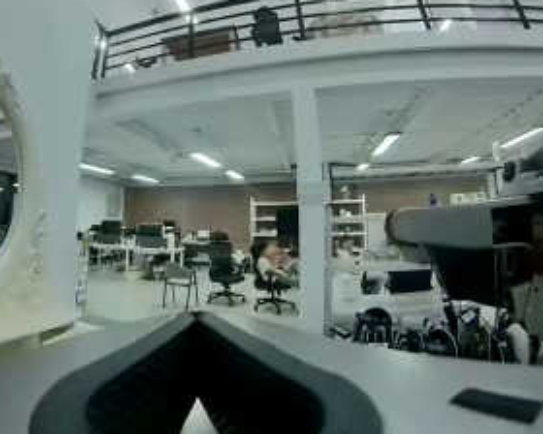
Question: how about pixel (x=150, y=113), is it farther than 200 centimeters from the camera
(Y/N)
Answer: Y

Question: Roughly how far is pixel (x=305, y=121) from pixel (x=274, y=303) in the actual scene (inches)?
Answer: roughly 122.2 inches

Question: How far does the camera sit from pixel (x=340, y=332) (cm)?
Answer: Its depth is about 247.5 centimeters.

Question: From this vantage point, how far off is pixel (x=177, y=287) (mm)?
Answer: About 4916 millimeters.

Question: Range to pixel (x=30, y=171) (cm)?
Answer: Roughly 70.0 centimeters.

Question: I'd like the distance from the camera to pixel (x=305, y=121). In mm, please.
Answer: Somewhere near 2694 millimeters.

